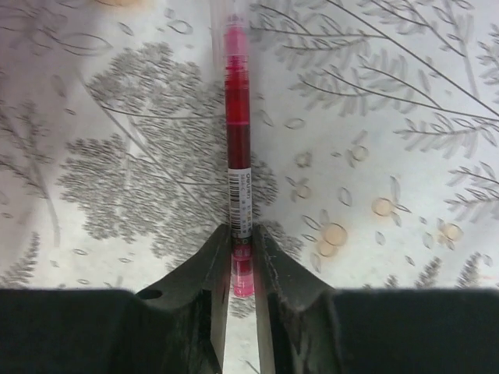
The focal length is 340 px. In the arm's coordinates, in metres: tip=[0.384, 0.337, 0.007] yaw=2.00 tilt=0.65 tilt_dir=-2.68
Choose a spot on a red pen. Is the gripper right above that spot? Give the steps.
Red pen: pixel (237, 140)
Going straight down, the gripper lands at: (241, 232)
Gap right in the image ≈ -0.001 m
Gap up in the image ≈ 0.040 m
Image right, in the arm's axes = (cos(yaw), sin(yaw)) = (cos(2.00), sin(2.00)) = (-0.416, 0.909)
Image up, in the arm's axes = (-sin(yaw), cos(yaw)) = (-0.909, -0.416)
Move = gap right × image right + gap up × image up = -0.001 × (-0.416, 0.909) + 0.040 × (-0.909, -0.416) = (-0.036, -0.018) m
Goal = tip + move = (0.384, 0.337) + (-0.036, -0.018) = (0.348, 0.319) m
Length of the move = √((-0.036)² + (-0.018)²) = 0.040 m
Lined up (within 0.02 m)? 0.040 ≥ 0.02, so no
